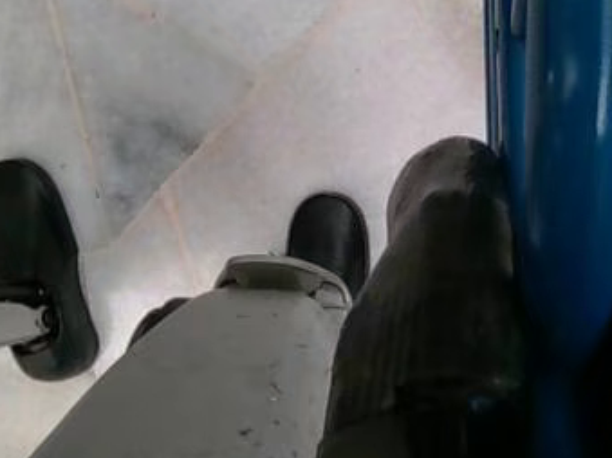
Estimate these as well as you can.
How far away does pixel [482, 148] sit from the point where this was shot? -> 8.3 centimetres
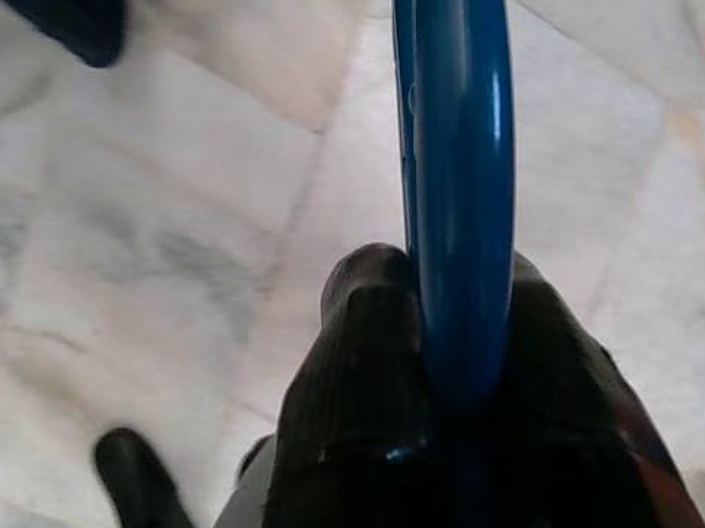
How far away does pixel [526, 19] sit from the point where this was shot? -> 63.9 centimetres
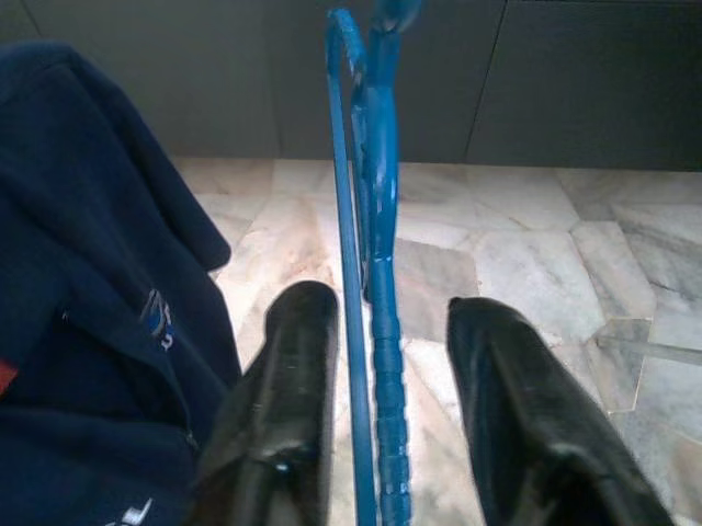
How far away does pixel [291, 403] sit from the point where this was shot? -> 6.2 centimetres
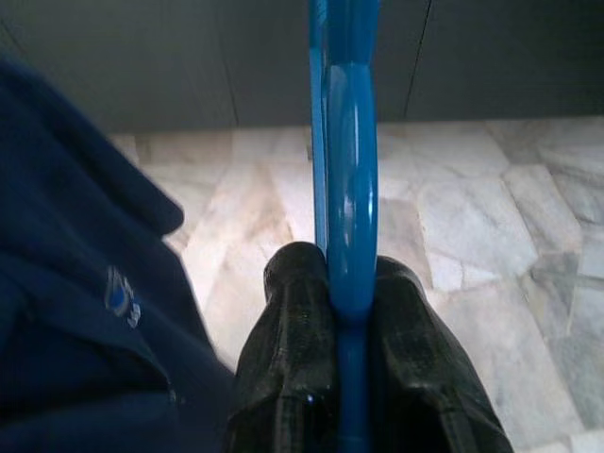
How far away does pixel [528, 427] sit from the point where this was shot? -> 73.5 centimetres
